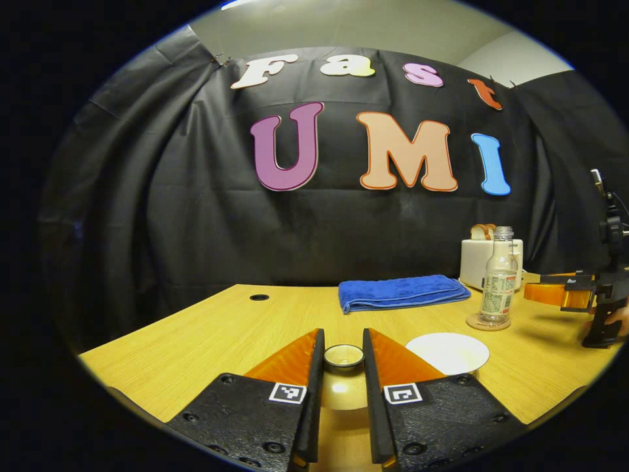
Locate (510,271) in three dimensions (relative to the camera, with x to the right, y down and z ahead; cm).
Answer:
(29.8, 6.1, 21.2)

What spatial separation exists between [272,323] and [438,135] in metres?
0.780

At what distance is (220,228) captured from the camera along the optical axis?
62.8 centimetres

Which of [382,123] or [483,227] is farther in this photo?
[382,123]

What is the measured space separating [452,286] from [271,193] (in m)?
0.606

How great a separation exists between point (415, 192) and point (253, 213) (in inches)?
19.98

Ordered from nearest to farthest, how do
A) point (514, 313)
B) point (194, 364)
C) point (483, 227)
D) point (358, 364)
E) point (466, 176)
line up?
1. point (358, 364)
2. point (194, 364)
3. point (514, 313)
4. point (483, 227)
5. point (466, 176)

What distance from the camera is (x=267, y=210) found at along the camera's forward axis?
0.641m

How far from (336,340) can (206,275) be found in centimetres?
51.3

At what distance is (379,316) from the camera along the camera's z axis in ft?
1.229

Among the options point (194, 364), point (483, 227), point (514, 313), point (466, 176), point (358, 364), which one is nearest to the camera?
point (358, 364)

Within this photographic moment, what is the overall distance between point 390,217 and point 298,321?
42.1 cm

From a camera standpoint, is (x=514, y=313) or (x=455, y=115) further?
(x=455, y=115)

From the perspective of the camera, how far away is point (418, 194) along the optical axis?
0.575 meters

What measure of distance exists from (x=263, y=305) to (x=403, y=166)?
0.586 meters

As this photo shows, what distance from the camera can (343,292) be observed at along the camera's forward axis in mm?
498

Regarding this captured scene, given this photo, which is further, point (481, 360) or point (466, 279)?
point (466, 279)

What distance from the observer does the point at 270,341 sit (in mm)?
277

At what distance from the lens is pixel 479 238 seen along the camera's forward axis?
18.09 inches

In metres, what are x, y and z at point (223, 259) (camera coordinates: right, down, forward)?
(-0.299, 0.086, 0.638)

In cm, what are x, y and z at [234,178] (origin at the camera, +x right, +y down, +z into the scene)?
(-26.2, -20.8, 62.4)

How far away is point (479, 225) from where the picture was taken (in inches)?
18.21

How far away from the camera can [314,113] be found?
493 millimetres
